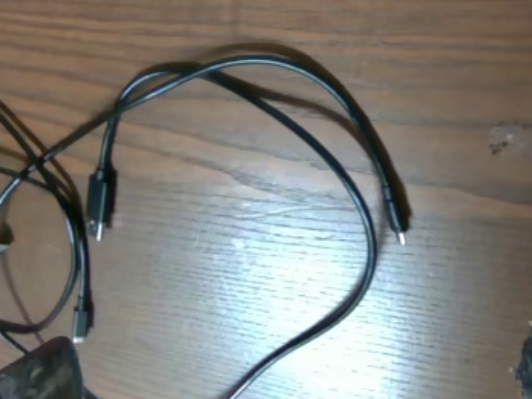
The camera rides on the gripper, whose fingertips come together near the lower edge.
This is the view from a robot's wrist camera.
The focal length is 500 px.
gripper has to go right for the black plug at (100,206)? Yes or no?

No

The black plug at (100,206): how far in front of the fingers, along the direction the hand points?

0.196 meters

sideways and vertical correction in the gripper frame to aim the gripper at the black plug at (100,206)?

Left by 0.114 meters, then down by 0.056 meters

